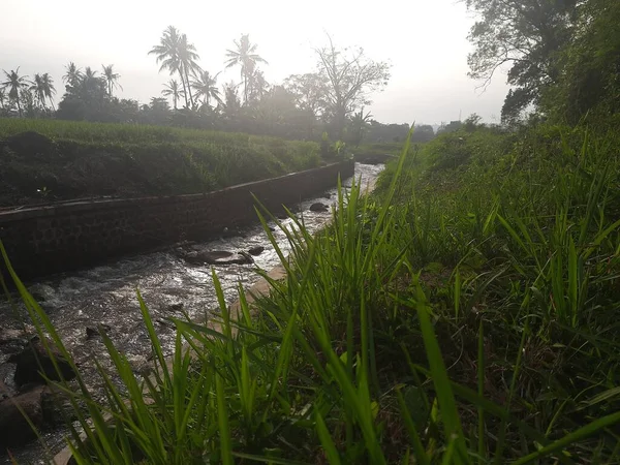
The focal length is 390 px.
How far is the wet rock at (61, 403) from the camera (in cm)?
268.7
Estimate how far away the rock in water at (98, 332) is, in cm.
390.0
